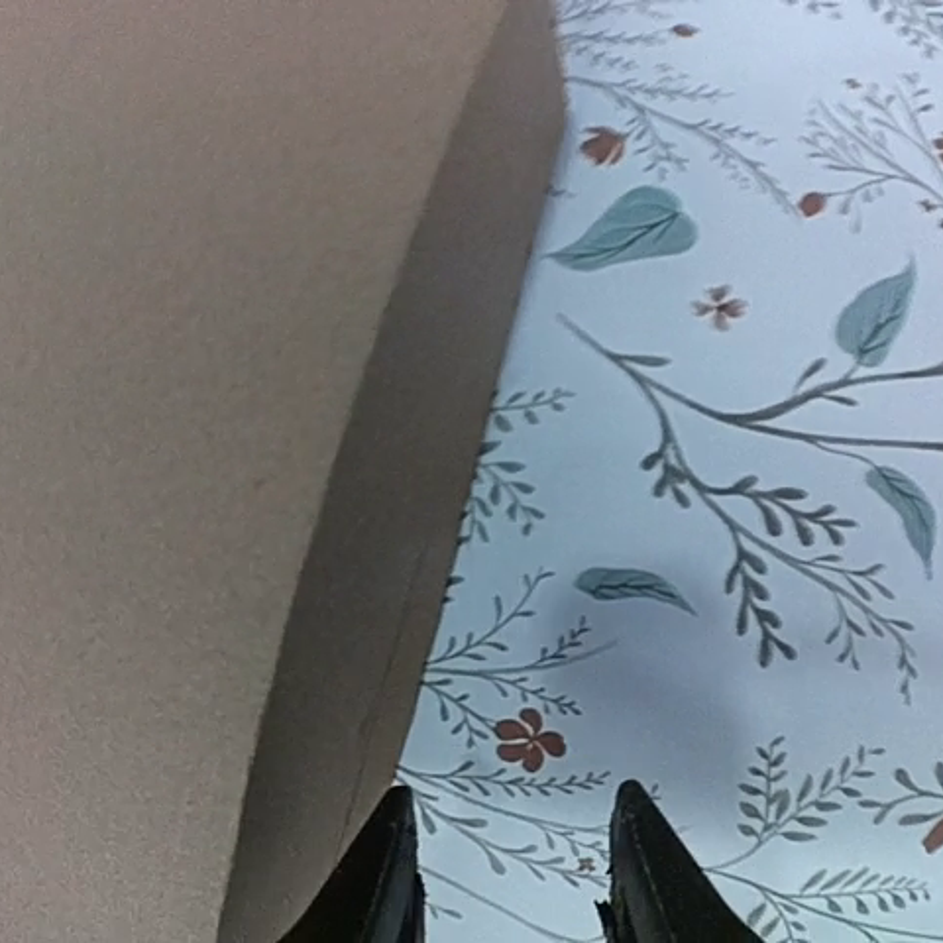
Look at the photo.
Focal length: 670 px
(1) To point the jaws dead-on at the cardboard seen at (183, 358), how much should they move horizontally and vertically in the gripper frame? In cm, please. Leave out the unit. Positive means left and down.
Solution: 4.6, -6.5
(2) What's the approach distance from the fingertips to the cardboard seen at (183, 358)? In cm, please. Leave out the unit.
Solution: 2.3
